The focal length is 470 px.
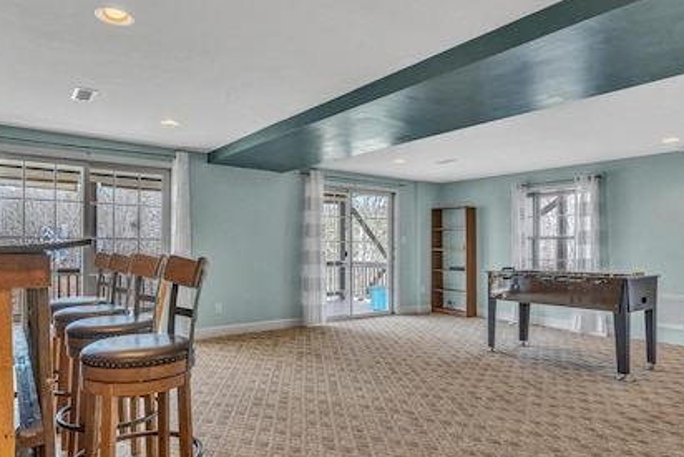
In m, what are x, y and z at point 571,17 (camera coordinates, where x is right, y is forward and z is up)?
(1.09, 2.46, 1.00)

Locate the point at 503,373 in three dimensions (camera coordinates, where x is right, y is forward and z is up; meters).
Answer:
(1.45, 4.27, -1.33)

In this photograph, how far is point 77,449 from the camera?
1.97 meters

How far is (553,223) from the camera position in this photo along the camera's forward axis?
24.4ft

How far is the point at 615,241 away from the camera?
6.61 metres

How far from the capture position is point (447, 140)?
541 cm

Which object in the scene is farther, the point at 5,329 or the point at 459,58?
the point at 459,58

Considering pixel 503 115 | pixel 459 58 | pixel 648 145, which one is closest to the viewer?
pixel 459 58

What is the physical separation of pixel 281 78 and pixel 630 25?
6.79ft

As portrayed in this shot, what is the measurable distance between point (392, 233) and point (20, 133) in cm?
548

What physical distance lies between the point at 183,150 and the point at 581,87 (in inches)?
165

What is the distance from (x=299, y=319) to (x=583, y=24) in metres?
5.06

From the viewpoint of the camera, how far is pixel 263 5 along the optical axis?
8.09 ft

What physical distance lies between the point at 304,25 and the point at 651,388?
3.87m

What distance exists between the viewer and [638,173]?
6455 millimetres

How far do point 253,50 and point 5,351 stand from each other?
245cm

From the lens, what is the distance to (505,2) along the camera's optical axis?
2.51 metres

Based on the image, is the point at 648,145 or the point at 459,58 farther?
the point at 648,145

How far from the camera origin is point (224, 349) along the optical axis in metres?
5.02

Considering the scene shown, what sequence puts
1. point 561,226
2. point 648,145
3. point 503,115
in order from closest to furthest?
point 503,115 → point 648,145 → point 561,226

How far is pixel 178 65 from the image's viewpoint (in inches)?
125

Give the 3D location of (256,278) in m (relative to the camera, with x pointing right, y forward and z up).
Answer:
(-1.17, 6.23, -0.69)

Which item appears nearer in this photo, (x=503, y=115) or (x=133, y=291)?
(x=133, y=291)
